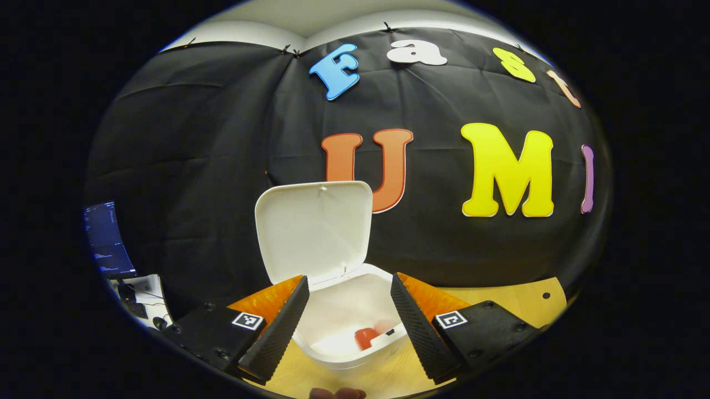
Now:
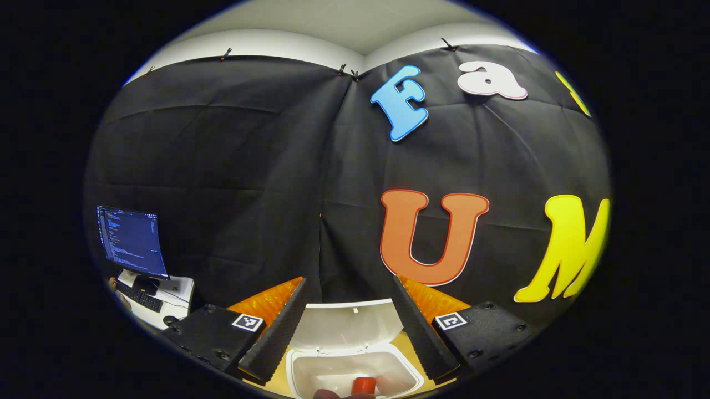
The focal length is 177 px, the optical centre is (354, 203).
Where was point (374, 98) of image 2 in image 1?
[312, 70]
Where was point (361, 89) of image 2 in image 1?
[300, 64]
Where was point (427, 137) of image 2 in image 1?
[358, 94]
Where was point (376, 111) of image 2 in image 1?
[314, 79]
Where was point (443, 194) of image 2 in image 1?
[374, 132]
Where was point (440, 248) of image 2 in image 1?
[379, 175]
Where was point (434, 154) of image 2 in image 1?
[364, 105]
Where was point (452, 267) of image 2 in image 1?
[394, 190]
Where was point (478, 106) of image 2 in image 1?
[402, 70]
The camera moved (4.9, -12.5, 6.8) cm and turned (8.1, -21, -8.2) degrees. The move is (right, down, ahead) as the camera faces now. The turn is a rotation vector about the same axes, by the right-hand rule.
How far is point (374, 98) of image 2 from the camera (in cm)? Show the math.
Match in image 1: (312, 70)
Lens distortion: too large to triangulate
Depth ≈ 60.3 cm
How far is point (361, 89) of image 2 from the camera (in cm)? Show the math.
Match in image 1: (300, 64)
Lens distortion: too large to triangulate
Depth ≈ 66.5 cm
